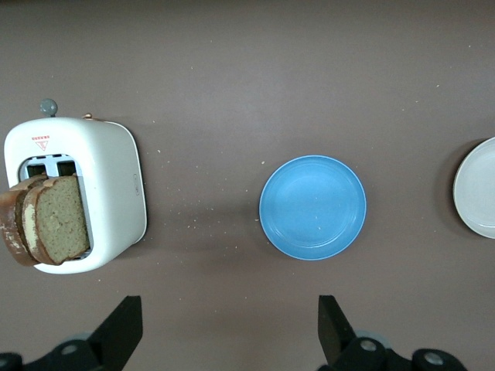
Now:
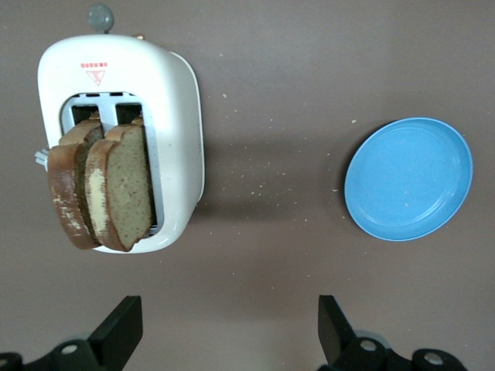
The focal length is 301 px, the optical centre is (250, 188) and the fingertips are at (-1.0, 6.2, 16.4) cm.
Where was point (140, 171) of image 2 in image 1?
[73, 208]
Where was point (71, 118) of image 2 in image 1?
[26, 174]
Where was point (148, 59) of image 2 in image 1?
[77, 132]
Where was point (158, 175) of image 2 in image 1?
[88, 210]
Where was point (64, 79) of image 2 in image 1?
[21, 148]
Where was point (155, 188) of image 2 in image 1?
[87, 221]
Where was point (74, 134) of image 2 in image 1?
[22, 183]
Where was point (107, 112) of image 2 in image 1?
[51, 168]
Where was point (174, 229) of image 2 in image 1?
[104, 252]
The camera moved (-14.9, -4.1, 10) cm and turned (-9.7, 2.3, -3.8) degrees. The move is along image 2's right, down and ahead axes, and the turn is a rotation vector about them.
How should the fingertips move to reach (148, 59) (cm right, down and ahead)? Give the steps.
In image 1: (77, 132)
Lens distortion: small
Corrected for the turn = (77, 132) rotated by (9.7, -2.3, 3.8) degrees = (57, 62)
Disparity in x = 57 - 148 = -91 px
Pixels from centre = 57 - 250 = -193 px
Depth = (focal length * move right - pixels from centre * move ahead) / disparity = (301 * (-14.9) - (-193) * 10) / (-91) = (-4484.9 - (-1930)) / (-91) = -2554.9 / (-91) = 28.1 cm
Right of the camera ~ -9.6 cm
Down from the camera ~ -12.1 cm
From the fingertips = (right, down, depth) - fingertips = (-9.6, -12.1, 28.1) - (-1.0, 6.2, 16.4) = (-8.6, -18.3, 11.7) cm
Between the fingers? no
